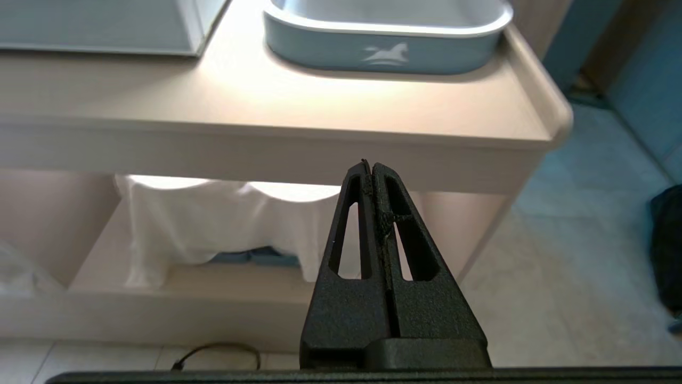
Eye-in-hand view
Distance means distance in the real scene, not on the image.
The distance from the spot at pixel (618, 330) to the spot at pixel (530, 298) is 292 mm.
The distance from the spot at pixel (194, 257) to the spot at pixel (284, 332) is 312 mm.
The distance from the spot at pixel (151, 37) to the spot at pixel (33, 253) is 534 mm.
The spot at pixel (618, 330) has a depth from the camera of 1169 mm.
Weighing the spot at pixel (475, 137) against the spot at pixel (33, 253) for camera distance, the nearer is the spot at pixel (475, 137).
When the spot at pixel (194, 257) and the spot at pixel (530, 298) are compared by distance to the camera, the closer is the spot at pixel (194, 257).
